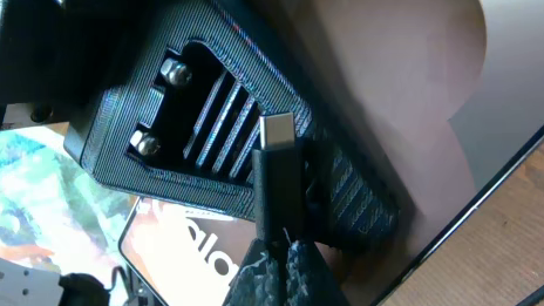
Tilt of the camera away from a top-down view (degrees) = 59
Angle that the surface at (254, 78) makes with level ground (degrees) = 63
